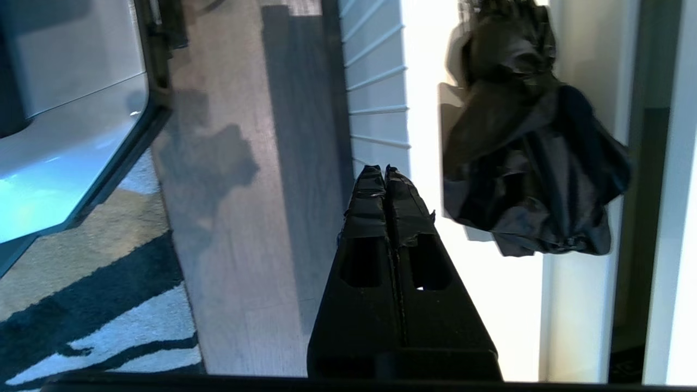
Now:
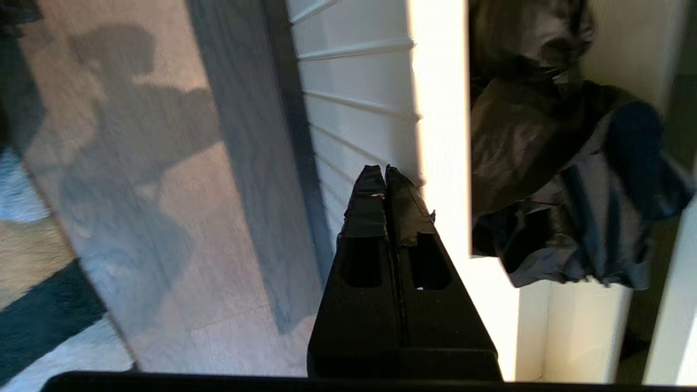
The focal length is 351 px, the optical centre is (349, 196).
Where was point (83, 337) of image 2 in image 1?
[162, 299]
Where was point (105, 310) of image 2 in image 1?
[183, 279]
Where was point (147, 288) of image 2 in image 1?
[218, 265]
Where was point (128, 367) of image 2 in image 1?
[190, 334]
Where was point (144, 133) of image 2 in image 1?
[238, 135]
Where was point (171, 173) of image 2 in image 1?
[252, 169]
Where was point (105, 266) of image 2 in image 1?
[189, 240]
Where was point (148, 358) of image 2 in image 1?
[207, 330]
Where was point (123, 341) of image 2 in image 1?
[190, 309]
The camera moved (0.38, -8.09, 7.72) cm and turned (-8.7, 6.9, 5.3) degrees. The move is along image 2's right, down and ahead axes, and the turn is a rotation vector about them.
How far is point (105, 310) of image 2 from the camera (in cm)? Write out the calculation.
Match in image 1: (183, 279)
Lens distortion: small
With the camera's turn undone = (183, 279) rotated by (8.7, -6.9, -5.3) degrees = (140, 245)
Shift in y = 245 − 310 = -65 px
Pixels from centre = 245 − 196 = 49 px
Depth = (focal length × move down − pixels from centre × move ahead) ÷ shift = (351 × (-8.09) − 49 × 7.72) ÷ (-65) = (-2839.59 − 378.28) ÷ (-65) = -3217.87 ÷ (-65) = 49.5 cm
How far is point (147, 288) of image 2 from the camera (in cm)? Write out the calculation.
Match in image 1: (218, 265)
Lens distortion: small
With the camera's turn undone = (218, 265) rotated by (8.7, -6.9, -5.3) degrees = (176, 227)
Shift in y = 227 − 288 = -61 px
Pixels from centre = 227 − 196 = 31 px
Depth = (focal length × move down − pixels from centre × move ahead) ÷ shift = (351 × (-8.09) − 31 × 7.72) ÷ (-61) = (-2839.59 − 239.32) ÷ (-61) = -3078.91 ÷ (-61) = 50.5 cm
